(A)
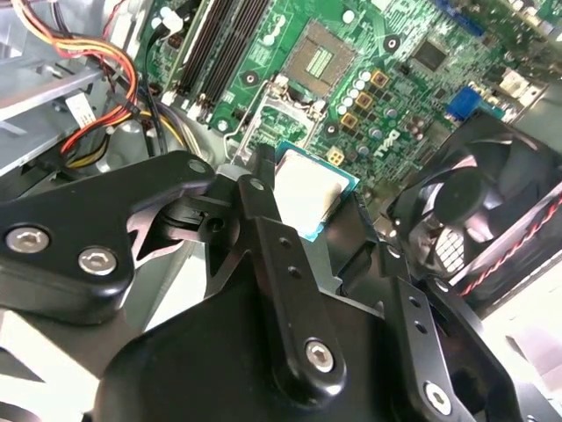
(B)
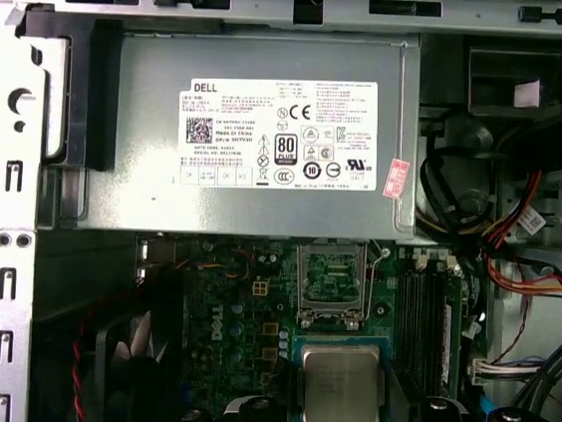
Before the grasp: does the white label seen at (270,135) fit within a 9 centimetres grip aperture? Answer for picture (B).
yep
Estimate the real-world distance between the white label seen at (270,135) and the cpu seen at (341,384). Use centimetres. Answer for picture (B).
10
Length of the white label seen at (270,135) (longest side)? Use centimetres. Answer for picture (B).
8
